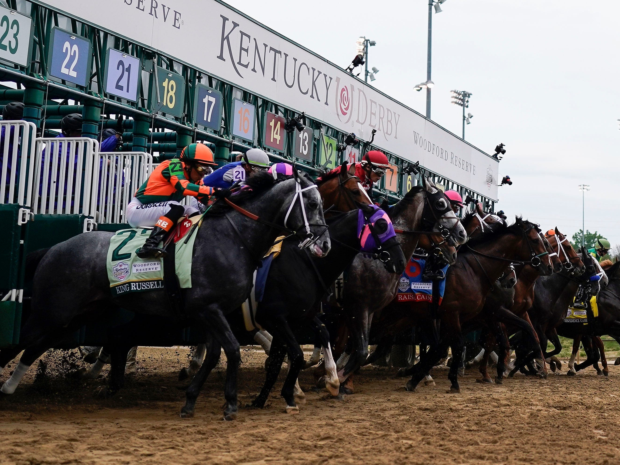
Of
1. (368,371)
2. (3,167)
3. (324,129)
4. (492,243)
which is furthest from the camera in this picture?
(324,129)

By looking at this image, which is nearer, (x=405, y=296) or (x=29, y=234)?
(x=29, y=234)

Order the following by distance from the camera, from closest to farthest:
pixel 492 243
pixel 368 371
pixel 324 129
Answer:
pixel 492 243, pixel 368 371, pixel 324 129

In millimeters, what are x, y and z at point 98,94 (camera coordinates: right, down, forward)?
(-3243, -2114, 11791)

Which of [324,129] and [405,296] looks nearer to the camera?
[405,296]

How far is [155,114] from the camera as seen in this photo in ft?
41.7

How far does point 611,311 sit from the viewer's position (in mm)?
14359

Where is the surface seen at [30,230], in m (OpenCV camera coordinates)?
(-2.78, -0.02, 7.65)

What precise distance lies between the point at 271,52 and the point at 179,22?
2867 millimetres

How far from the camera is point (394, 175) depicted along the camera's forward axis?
21025 millimetres

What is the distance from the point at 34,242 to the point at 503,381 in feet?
24.5

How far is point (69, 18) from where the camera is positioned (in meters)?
11.5

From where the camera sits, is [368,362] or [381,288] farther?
[368,362]

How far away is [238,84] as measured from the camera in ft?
48.3

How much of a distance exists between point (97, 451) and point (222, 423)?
1529 millimetres

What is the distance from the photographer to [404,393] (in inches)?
376

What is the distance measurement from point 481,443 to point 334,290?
3790mm

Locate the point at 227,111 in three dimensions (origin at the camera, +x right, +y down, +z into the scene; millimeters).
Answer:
(-1567, -2307, 14669)

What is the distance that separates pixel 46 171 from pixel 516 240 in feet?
21.7

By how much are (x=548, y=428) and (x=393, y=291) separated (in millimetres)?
2828

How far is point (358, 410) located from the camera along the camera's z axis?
24.5 ft

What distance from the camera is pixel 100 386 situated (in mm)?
8272

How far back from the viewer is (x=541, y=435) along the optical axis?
6.08 metres
